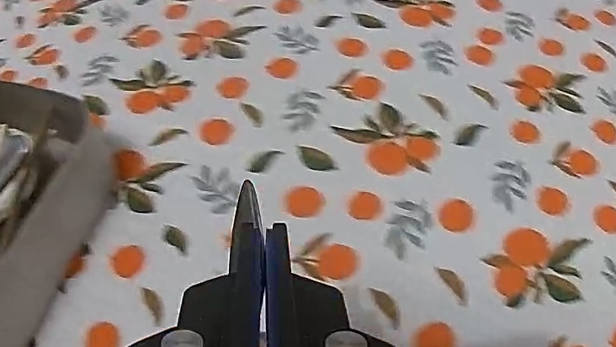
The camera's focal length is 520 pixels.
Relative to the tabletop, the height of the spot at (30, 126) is 1.0 inches.
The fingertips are 5.3 inches off the tabletop.
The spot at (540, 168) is 0.0 inches above the tabletop.
